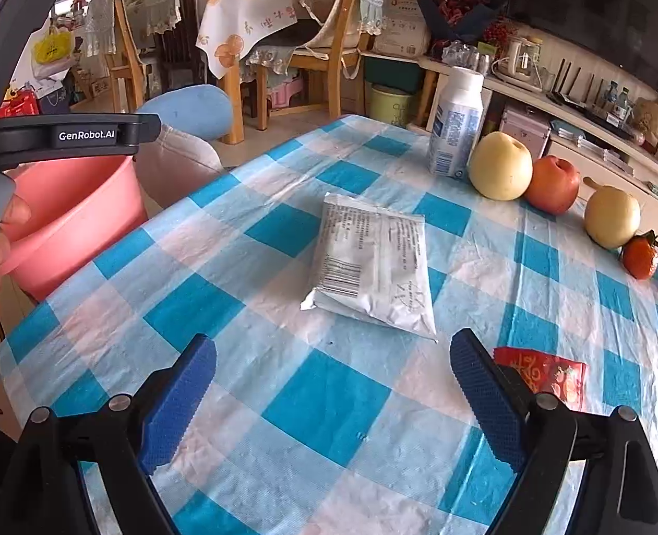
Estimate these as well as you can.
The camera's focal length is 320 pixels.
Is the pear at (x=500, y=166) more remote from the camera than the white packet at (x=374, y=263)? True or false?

True.

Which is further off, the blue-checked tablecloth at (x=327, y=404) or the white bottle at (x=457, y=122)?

I'd go with the white bottle.

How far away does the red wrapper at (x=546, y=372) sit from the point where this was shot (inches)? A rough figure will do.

The camera is 6 in from the red wrapper at (x=546, y=372).

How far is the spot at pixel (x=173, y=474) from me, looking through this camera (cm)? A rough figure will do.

Looks like 13 cm.

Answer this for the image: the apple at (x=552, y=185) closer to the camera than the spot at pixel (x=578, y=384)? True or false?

False.

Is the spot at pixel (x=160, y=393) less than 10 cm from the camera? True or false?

True.

